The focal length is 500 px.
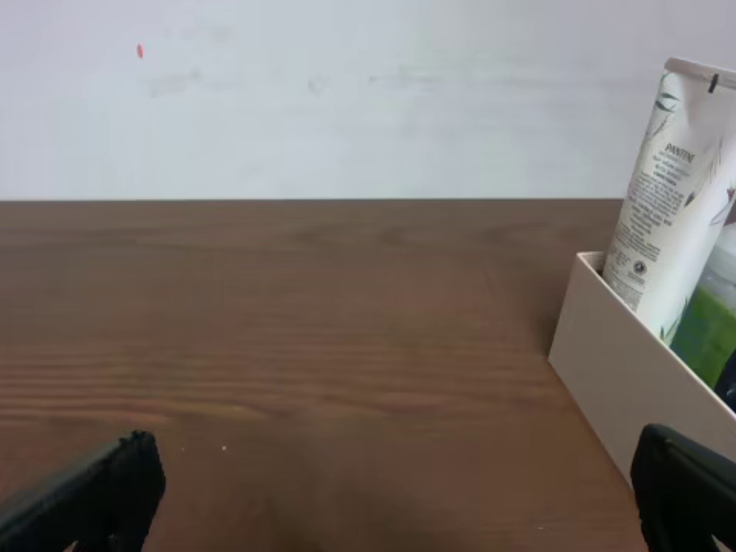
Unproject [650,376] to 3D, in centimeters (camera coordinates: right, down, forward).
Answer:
(14.7, 5.2, 25.1)

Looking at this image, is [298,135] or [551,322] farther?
[298,135]

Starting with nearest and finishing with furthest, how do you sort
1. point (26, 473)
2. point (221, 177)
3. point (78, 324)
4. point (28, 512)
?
1. point (28, 512)
2. point (26, 473)
3. point (78, 324)
4. point (221, 177)

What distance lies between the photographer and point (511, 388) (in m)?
0.345

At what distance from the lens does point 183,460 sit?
0.294m

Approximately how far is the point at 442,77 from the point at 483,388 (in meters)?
0.360

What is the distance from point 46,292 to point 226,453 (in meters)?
0.260

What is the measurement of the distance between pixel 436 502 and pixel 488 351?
0.138 meters

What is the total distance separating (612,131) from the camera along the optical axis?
23.10 inches

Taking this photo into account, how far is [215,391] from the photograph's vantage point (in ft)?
1.119

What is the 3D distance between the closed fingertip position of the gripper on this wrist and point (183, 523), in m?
0.214

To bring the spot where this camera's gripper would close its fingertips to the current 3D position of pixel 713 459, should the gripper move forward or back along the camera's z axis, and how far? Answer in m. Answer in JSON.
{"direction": "back", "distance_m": 0.021}

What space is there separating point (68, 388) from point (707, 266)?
16.05 inches

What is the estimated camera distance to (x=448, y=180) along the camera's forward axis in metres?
0.612

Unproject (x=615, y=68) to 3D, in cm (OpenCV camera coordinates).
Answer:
(27.9, -23.4, 54.8)

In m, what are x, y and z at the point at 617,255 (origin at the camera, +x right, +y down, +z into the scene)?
(0.150, -0.012, 0.293)

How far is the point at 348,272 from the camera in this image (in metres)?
0.477

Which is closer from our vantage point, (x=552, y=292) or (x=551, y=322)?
(x=551, y=322)

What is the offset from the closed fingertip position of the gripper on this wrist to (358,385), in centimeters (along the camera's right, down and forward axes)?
(-0.9, 4.2, 25.2)

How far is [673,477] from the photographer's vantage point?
0.262 feet

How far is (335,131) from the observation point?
574mm

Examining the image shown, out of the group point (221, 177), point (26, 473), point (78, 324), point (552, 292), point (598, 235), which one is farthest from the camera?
point (221, 177)

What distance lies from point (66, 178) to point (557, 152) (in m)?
0.584

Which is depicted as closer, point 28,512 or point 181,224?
point 28,512

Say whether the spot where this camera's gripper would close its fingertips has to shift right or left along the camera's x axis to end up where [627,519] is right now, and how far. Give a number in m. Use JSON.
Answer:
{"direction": "right", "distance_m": 0.138}

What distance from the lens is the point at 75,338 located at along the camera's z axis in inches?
15.29

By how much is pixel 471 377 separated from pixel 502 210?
0.303 m
